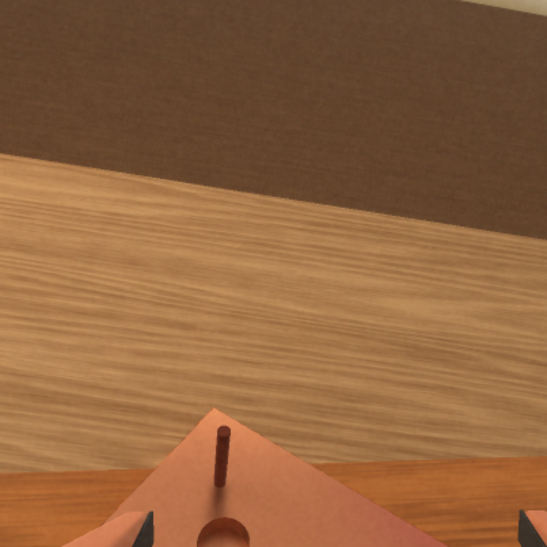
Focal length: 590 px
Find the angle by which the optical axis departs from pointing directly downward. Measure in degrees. 51
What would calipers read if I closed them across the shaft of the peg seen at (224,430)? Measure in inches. 0.2
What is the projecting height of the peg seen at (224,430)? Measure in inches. 1.3
